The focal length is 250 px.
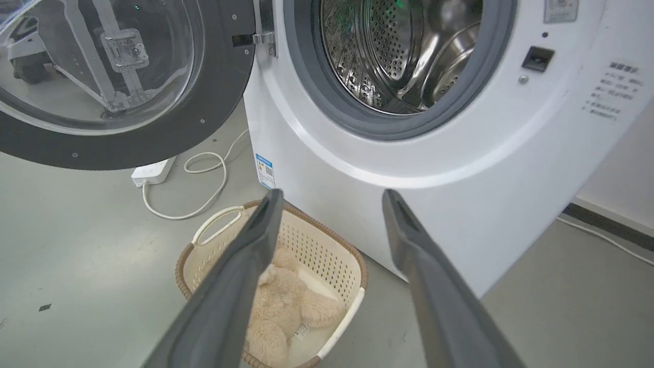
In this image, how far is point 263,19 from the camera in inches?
17.29

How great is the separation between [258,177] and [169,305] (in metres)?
0.378

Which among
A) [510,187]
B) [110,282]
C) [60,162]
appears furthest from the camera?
[110,282]

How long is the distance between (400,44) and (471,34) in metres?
0.175

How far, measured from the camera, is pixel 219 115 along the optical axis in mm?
483

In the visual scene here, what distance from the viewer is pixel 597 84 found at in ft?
0.690

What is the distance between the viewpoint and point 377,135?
41.8 centimetres

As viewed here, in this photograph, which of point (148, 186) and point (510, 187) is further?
point (148, 186)

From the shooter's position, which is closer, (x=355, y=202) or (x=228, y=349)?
(x=228, y=349)

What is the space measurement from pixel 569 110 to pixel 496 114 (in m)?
0.069

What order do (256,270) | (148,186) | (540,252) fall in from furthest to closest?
(148,186), (540,252), (256,270)

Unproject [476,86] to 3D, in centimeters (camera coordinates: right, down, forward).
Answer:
(17.7, -11.1, 29.1)

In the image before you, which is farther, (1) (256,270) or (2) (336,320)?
(2) (336,320)

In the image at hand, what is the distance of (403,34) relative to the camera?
2.142 feet

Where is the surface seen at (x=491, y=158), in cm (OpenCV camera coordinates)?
(20.4, -2.7, 30.6)

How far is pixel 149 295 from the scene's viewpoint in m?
0.523

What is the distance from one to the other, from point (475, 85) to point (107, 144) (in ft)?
1.795

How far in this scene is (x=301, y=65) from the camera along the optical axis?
44.9cm

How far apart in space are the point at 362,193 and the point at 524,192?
25.0 cm

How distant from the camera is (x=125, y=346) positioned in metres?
0.447

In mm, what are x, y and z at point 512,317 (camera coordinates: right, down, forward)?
(392, 287, 511)

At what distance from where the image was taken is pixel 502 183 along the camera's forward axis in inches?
12.01

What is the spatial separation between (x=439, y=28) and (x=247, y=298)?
2.355 feet
